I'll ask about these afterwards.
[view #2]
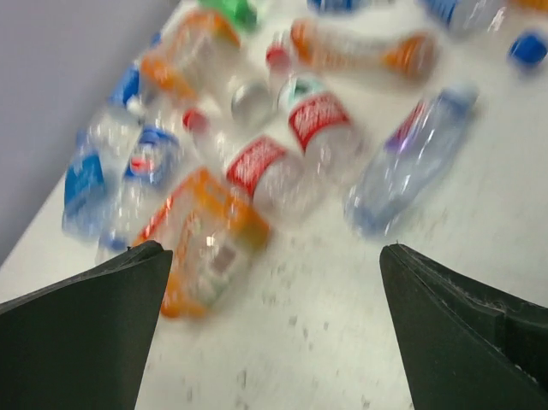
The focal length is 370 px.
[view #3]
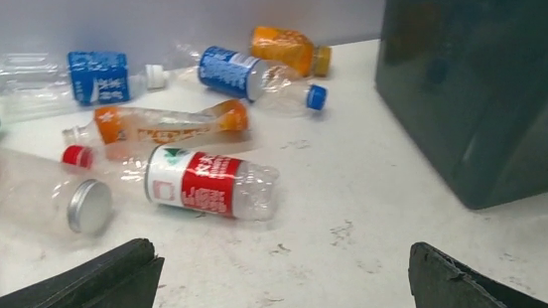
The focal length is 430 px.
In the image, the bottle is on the left.
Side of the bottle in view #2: right.
